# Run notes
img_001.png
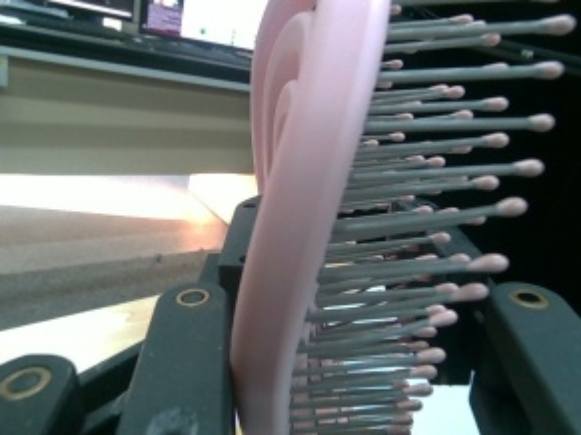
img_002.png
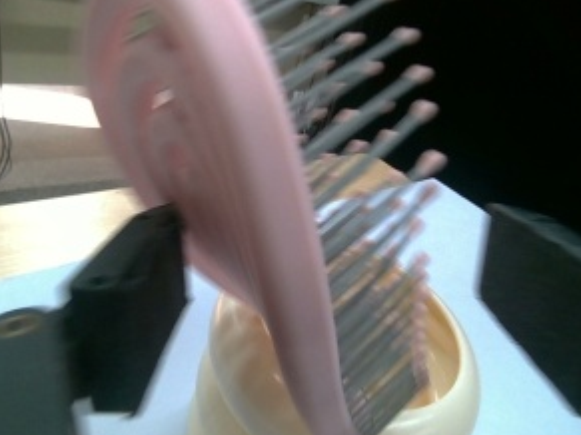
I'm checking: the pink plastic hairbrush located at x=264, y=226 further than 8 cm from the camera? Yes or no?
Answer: No.
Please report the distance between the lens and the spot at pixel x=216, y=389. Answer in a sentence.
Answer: Looking through the camera, the spot at pixel x=216, y=389 is about 16 cm away.
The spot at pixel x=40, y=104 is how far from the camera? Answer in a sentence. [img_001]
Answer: The distance between the lens and the spot at pixel x=40, y=104 is 125 cm.
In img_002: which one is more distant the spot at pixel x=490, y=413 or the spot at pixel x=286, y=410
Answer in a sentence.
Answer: Checking the spot at pixel x=490, y=413 against the spot at pixel x=286, y=410, the farther from the camera turns out to be the spot at pixel x=490, y=413.
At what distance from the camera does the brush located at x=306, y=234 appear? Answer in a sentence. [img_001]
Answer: The depth at the brush located at x=306, y=234 is 6 cm.
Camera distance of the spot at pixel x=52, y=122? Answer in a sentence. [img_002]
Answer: The distance from the camera to the spot at pixel x=52, y=122 is 158 cm.
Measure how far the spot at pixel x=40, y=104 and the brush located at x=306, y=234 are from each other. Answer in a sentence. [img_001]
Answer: distance from the spot at pixel x=40, y=104 to the brush located at x=306, y=234 is roughly 144 cm
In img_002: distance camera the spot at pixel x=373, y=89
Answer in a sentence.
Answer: The spot at pixel x=373, y=89 sits 134 cm from the camera.
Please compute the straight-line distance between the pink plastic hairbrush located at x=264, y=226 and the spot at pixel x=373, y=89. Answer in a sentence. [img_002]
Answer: From the pink plastic hairbrush located at x=264, y=226 to the spot at pixel x=373, y=89 it is 136 cm.
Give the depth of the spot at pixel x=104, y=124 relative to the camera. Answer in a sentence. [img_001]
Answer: The distance between the lens and the spot at pixel x=104, y=124 is 139 cm.
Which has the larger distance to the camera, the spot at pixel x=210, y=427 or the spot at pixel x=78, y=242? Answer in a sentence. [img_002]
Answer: When the spot at pixel x=210, y=427 and the spot at pixel x=78, y=242 are compared by camera distance, the farther is the spot at pixel x=78, y=242.
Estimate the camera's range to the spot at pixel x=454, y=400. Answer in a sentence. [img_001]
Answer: The distance between the lens and the spot at pixel x=454, y=400 is 40 cm.
